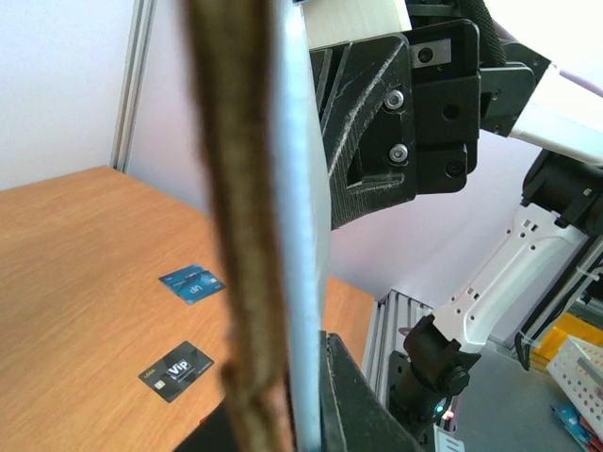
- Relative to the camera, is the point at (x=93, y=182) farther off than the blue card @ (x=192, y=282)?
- yes
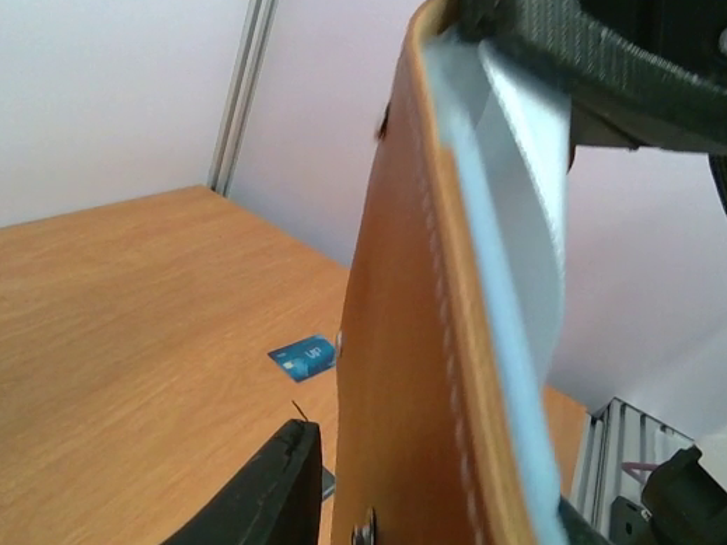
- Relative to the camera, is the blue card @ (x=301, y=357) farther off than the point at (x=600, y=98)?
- yes
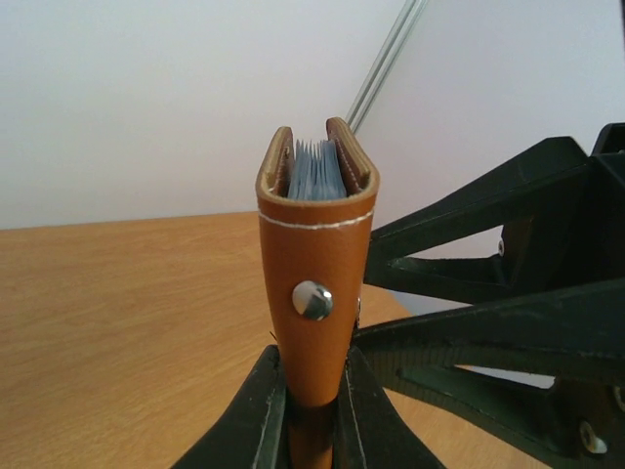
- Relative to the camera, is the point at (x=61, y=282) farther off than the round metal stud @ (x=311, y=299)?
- yes
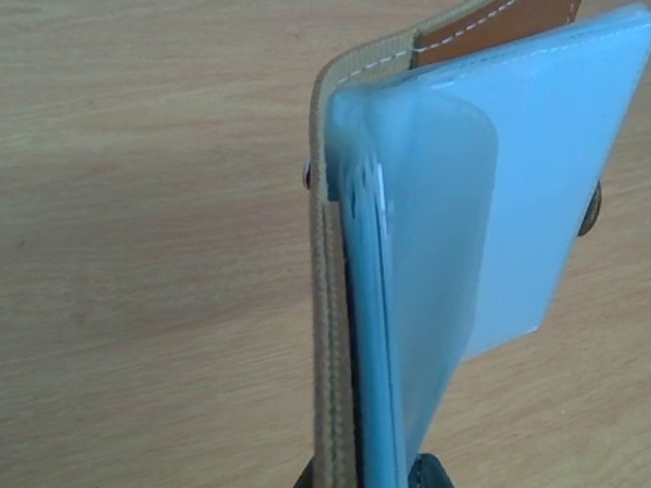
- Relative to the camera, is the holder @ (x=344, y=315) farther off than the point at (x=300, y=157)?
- no
